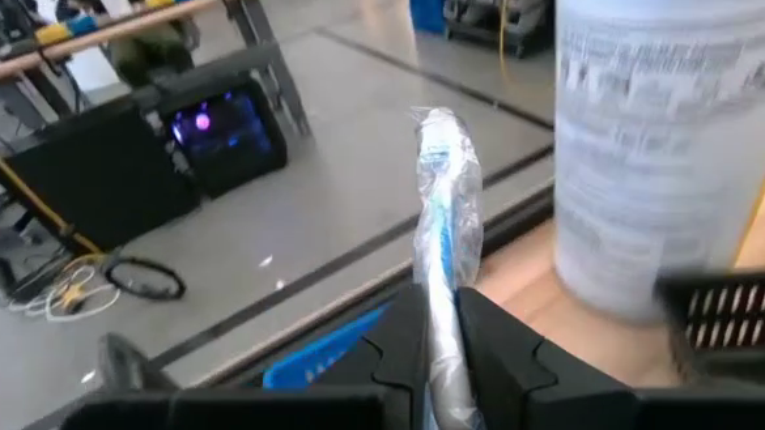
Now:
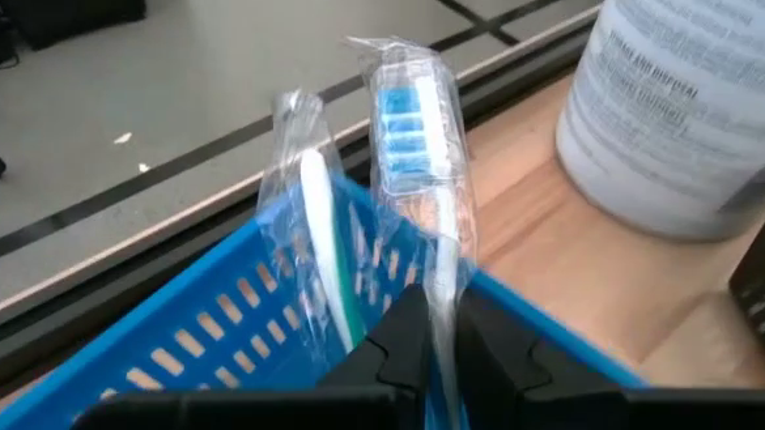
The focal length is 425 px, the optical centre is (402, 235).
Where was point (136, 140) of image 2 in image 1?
[275, 261]
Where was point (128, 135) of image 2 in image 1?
[270, 258]
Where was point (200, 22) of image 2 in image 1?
[327, 164]
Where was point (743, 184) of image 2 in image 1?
[653, 283]
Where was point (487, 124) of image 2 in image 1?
[507, 249]
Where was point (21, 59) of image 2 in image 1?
[203, 207]
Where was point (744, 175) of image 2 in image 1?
[650, 277]
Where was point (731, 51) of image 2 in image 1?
[603, 210]
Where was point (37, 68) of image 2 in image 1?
[212, 213]
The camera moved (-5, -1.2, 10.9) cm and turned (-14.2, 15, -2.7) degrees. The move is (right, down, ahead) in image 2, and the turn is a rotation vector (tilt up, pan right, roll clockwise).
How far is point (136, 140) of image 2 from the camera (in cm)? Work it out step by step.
In image 1: (275, 261)
Lens distortion: small
Corrected for the turn = (275, 261) rotated by (14.2, -15, 2.7) degrees = (137, 141)
Shift in x = 137 - 136 = 1 px, too small to triangulate
Estimated depth ≈ 139.2 cm
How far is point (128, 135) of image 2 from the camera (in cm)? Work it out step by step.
In image 1: (270, 258)
Lens distortion: small
Corrected for the turn = (270, 258) rotated by (14.2, -15, 2.7) degrees = (130, 137)
Shift in x = 130 - 128 = 2 px, too small to triangulate
Estimated depth ≈ 140.7 cm
